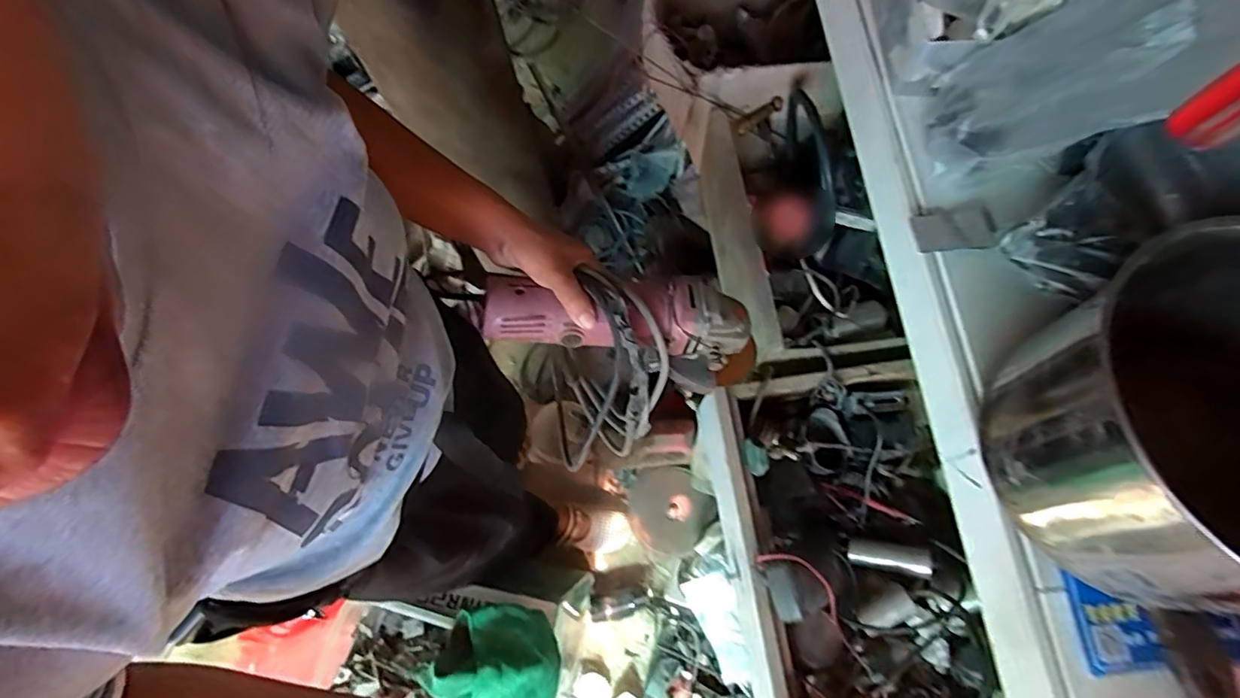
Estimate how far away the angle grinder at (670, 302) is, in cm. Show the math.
Edges: (484, 284), (754, 344)
True size ≈ 26.4 cm
Apparent size = √((754 - 484)² + (344 - 284)²) = 277 px
Focal length ≈ 560 px
Depth = focal length · true size / apparent size = 560 · 26.4 / 277 = 53.4 cm
